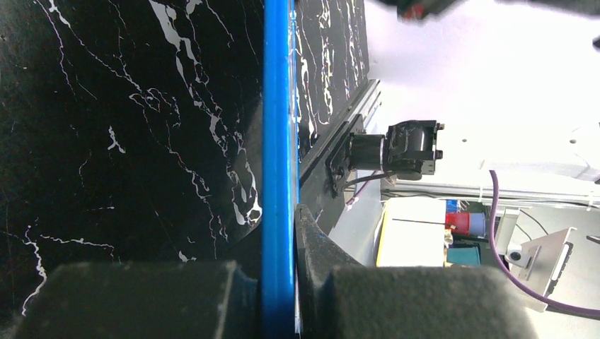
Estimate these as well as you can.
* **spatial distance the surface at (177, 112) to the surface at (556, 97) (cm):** 75.2
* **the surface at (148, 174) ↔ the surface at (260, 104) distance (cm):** 13.7
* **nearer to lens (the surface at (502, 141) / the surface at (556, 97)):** surface at (502, 141)
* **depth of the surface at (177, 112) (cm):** 20.4
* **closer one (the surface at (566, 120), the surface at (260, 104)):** surface at (260, 104)
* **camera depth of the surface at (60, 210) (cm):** 14.3
